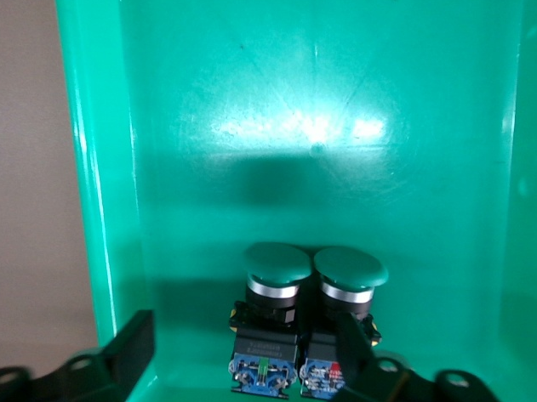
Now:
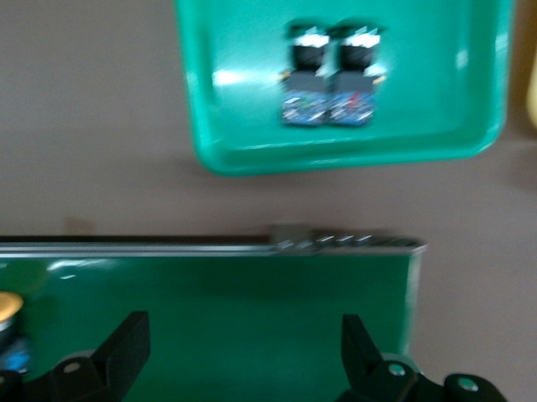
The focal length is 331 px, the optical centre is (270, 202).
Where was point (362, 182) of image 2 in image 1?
out of view
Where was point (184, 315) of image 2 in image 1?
out of view
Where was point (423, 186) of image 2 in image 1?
out of view
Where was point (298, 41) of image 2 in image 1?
[256, 287]
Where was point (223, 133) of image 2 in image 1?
[155, 372]
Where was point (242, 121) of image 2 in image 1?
[184, 356]
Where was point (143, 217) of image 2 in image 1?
out of view
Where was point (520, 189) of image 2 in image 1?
out of view
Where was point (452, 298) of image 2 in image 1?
out of view
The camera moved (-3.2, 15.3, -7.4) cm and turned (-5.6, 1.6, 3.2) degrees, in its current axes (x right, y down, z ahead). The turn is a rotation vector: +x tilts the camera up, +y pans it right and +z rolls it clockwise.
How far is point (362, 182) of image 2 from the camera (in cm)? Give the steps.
In image 1: out of view, so can't triangulate
Depth ~ 30.4 cm
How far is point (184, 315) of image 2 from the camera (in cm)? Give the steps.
In image 1: out of view, so can't triangulate
Depth ~ 25.8 cm
